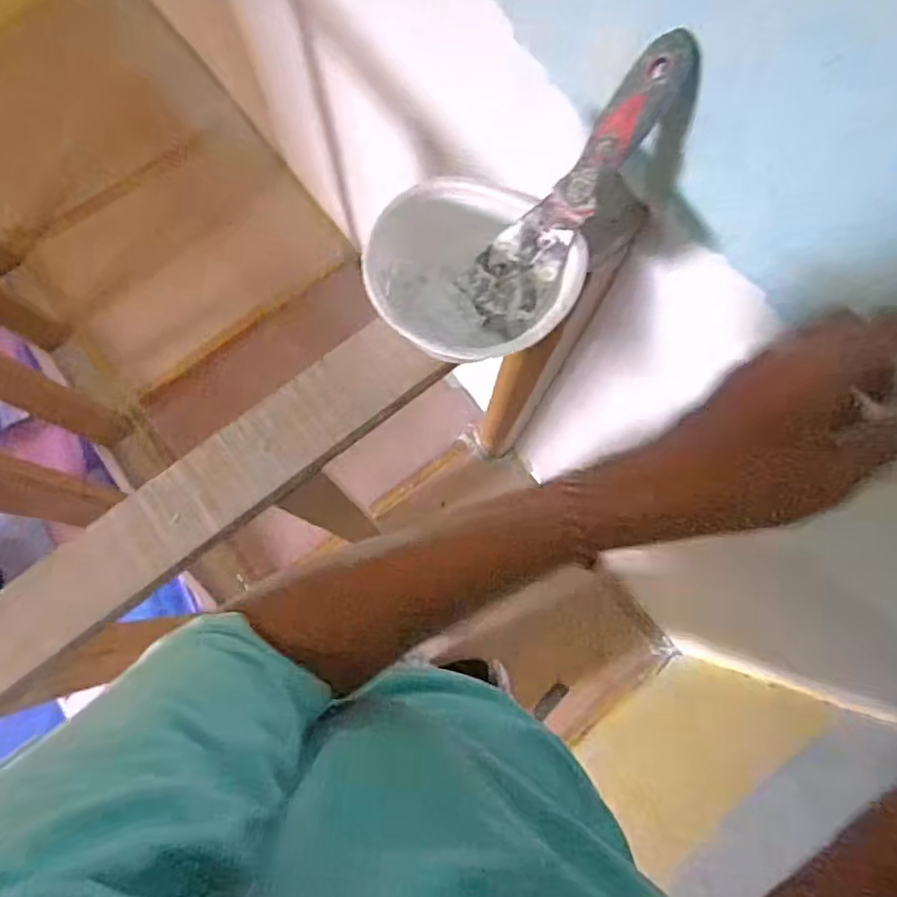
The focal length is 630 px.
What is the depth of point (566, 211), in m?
0.399
